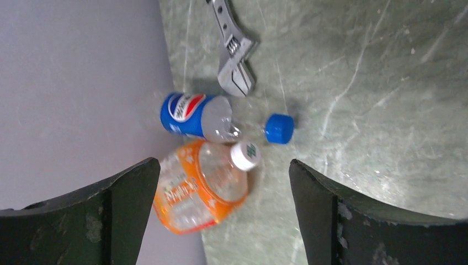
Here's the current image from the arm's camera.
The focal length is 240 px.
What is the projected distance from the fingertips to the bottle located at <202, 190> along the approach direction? Approximately 4.0 cm.
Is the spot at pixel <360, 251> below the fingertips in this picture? Yes.
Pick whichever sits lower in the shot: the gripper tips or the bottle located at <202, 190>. The bottle located at <202, 190>.
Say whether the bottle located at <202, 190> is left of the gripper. Yes.
